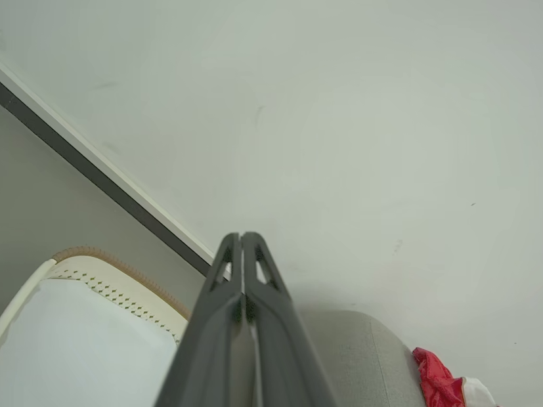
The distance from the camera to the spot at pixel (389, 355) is 0.622 metres.
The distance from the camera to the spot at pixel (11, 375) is 0.313 metres.
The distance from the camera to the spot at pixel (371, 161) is 0.623 metres.
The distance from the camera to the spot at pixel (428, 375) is 0.607 metres.
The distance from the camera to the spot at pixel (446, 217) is 0.691 metres.
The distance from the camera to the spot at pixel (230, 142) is 0.601 metres.
